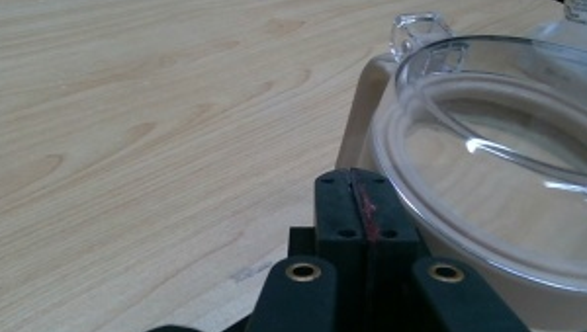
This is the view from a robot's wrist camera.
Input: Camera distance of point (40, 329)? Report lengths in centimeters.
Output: 16 centimeters
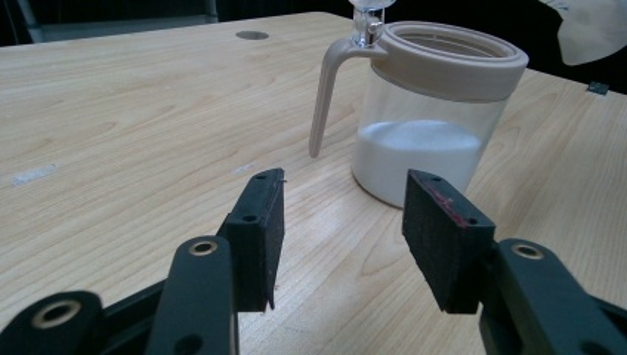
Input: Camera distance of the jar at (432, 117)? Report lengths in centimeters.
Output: 16 centimeters
